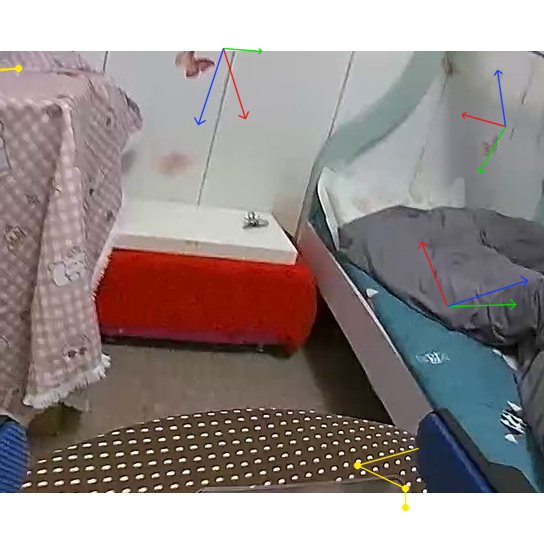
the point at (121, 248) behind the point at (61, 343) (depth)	0.5 meters.
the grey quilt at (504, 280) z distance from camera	1.3 meters.
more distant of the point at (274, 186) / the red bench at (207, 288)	The point at (274, 186).
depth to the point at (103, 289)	1.4 meters.
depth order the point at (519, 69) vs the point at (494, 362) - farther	The point at (519, 69).
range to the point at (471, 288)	1.3 meters.
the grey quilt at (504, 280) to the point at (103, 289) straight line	1.1 meters.
